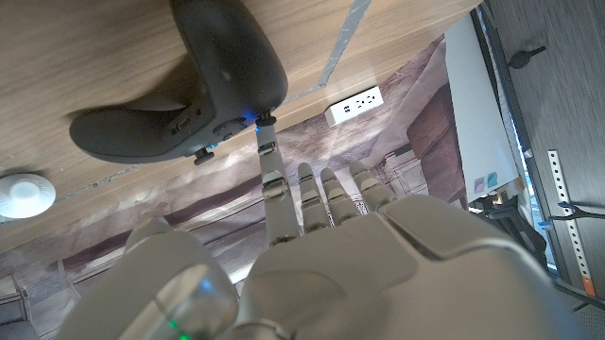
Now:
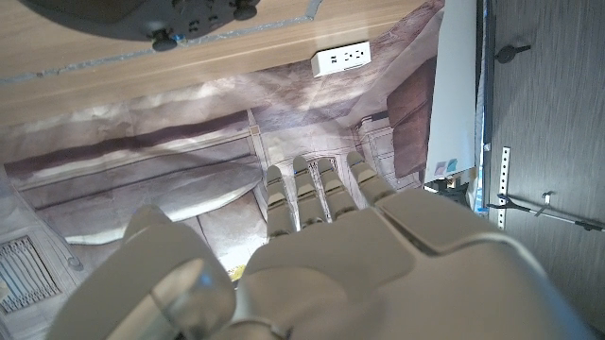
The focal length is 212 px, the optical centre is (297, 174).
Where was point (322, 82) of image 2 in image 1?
[339, 130]
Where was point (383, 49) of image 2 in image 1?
[392, 88]
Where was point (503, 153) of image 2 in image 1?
[550, 157]
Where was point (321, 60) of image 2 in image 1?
[335, 112]
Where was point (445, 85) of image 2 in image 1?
[462, 101]
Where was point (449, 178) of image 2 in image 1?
[493, 194]
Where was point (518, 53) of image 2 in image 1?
[533, 56]
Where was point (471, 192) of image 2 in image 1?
[523, 205]
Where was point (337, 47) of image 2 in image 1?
[348, 98]
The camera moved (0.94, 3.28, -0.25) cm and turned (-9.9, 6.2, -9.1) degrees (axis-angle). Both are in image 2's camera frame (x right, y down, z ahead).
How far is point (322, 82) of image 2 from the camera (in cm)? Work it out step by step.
Same point in image 1: (339, 130)
Lens distortion: small, but non-square pixels can throw off triangulation
Depth ~ 61.4 cm
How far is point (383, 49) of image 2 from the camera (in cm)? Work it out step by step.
Same point in image 1: (392, 88)
Lens distortion: small, but non-square pixels can throw off triangulation
Depth ~ 61.6 cm
